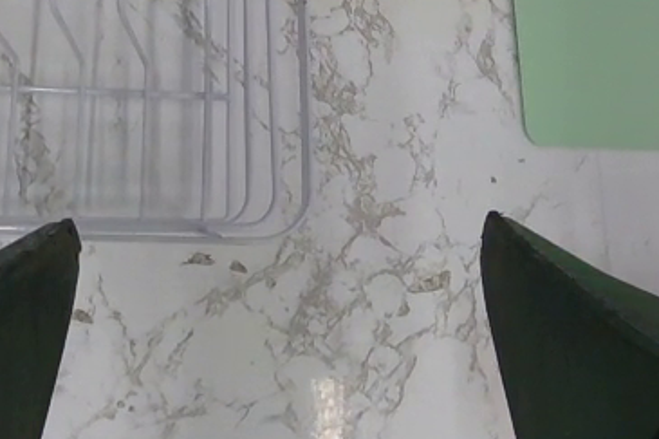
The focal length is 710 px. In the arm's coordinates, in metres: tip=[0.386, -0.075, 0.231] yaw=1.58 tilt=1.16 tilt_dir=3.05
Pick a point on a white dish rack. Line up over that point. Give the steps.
White dish rack: pixel (96, 69)
Where the gripper would land: (186, 298)
Offset right in the image ≈ -0.051 m
Offset up in the image ≈ 0.115 m
Image right, in the arm's axes = (cos(yaw), sin(yaw)) = (cos(1.58), sin(1.58)) = (-0.009, 1.000)
Image up, in the arm's axes = (-sin(yaw), cos(yaw)) = (-1.000, -0.009)
Move = offset right × image right + offset up × image up = -0.051 × (-0.009, 1.000) + 0.115 × (-1.000, -0.009) = (-0.115, -0.052) m
Target = tip + move = (0.386, -0.075) + (-0.115, -0.052) = (0.271, -0.127) m
Distance to move = √((-0.115)² + (-0.052)²) = 0.126 m
Already lined up (within 0.02 m)? 0.126 ≥ 0.02, so no
